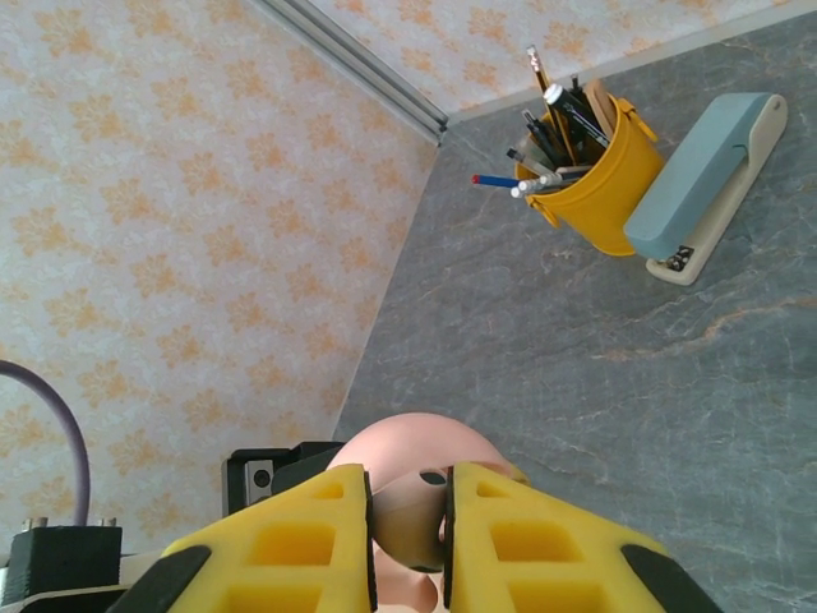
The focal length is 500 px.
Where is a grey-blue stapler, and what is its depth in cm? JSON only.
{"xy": [687, 207], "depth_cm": 36.1}
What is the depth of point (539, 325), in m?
0.49
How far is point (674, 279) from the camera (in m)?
0.40
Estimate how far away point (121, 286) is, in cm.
60.1
